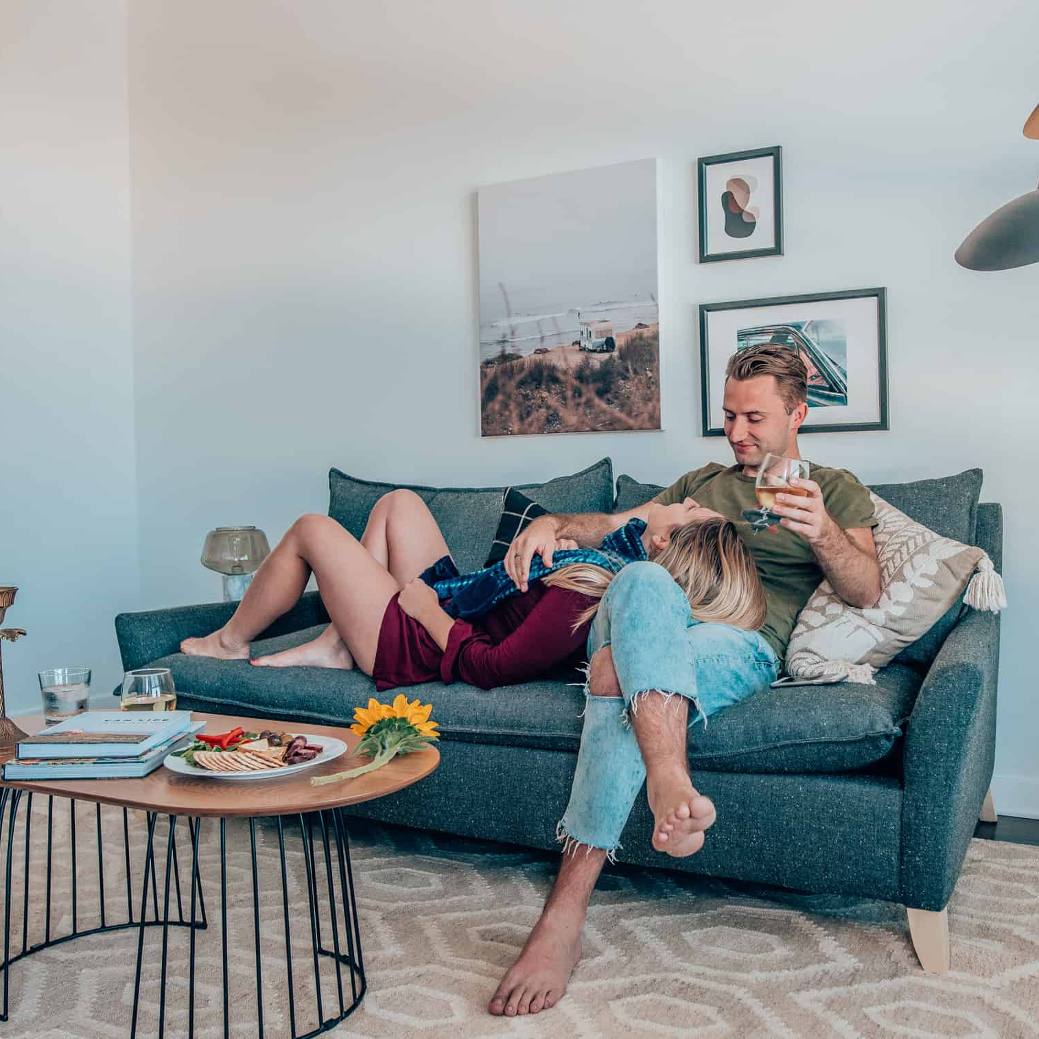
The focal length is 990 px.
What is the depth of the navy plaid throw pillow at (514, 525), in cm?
257.0
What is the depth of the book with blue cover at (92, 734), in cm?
150.1
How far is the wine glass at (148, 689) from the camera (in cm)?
167.7
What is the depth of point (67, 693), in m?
1.67
